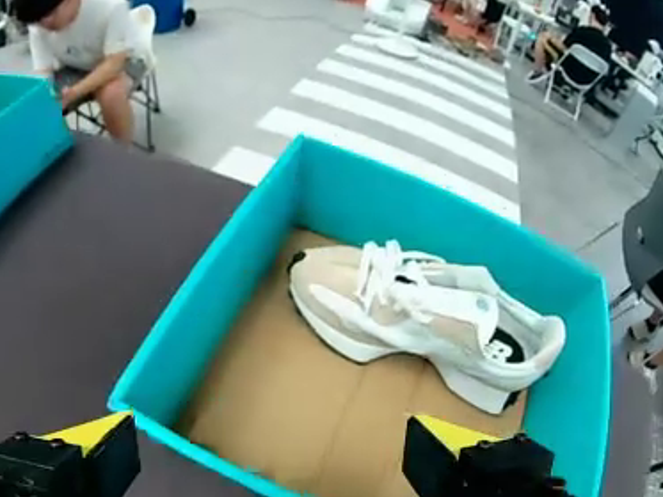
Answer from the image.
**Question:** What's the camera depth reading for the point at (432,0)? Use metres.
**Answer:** 4.38 m

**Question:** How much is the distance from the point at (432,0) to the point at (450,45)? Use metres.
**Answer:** 1.65 m

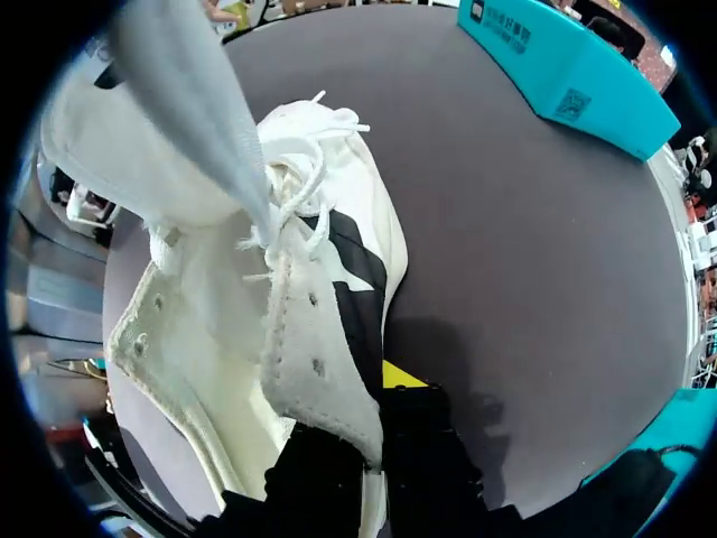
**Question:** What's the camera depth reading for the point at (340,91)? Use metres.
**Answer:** 0.20 m

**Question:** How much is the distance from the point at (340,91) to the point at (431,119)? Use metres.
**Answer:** 0.11 m

